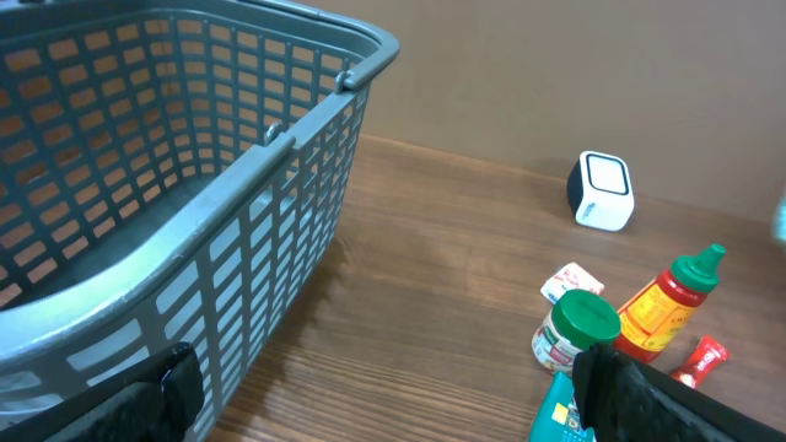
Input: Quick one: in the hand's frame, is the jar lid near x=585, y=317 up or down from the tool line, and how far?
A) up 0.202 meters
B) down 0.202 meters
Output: B) down 0.202 meters
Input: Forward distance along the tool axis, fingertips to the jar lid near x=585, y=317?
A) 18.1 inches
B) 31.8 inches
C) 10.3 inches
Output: C) 10.3 inches
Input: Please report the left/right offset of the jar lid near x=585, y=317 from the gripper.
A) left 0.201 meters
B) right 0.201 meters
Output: B) right 0.201 meters
